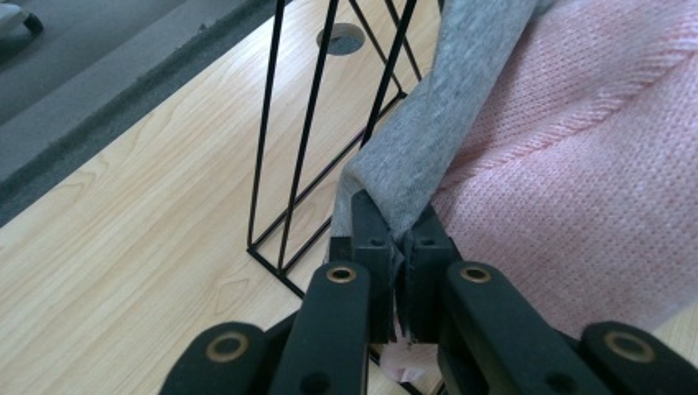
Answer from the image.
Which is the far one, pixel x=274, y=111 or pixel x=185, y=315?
pixel x=274, y=111

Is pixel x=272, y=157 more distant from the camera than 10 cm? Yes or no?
Yes.

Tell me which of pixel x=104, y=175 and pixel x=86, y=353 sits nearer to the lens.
pixel x=86, y=353

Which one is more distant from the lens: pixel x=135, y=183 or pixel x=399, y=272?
pixel x=135, y=183

